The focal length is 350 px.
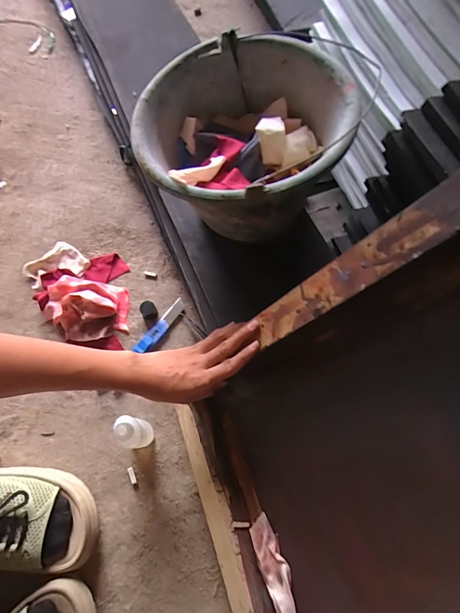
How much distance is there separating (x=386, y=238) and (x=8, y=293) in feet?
1.791

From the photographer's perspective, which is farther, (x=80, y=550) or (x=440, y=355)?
(x=80, y=550)

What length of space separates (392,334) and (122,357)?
0.271 meters

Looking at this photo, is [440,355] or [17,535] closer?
[440,355]

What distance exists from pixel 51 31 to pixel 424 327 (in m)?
0.986

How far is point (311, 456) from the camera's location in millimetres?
364

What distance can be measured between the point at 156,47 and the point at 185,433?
0.707m

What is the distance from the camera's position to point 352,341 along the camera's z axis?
1.060ft

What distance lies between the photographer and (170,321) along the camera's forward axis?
1.752ft

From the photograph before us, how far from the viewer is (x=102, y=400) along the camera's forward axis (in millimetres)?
493

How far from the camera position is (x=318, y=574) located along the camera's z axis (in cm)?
35.1

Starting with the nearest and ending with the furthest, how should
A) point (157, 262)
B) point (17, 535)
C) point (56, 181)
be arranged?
1. point (17, 535)
2. point (157, 262)
3. point (56, 181)

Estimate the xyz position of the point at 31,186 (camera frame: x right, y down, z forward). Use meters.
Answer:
(-0.362, -0.219, 0.633)

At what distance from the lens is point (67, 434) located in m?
0.475

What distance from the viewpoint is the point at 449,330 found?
27.9 centimetres

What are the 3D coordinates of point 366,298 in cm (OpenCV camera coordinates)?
(12.2, -0.7, 31.0)

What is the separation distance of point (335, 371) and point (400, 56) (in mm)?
401

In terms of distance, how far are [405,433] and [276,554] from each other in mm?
204

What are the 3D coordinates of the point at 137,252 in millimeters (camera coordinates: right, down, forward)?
(-157, -92, 590)

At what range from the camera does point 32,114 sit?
0.689 m

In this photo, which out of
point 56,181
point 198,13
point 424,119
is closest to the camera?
point 424,119

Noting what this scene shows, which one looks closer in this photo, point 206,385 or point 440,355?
point 440,355

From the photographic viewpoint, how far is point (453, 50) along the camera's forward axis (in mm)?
380
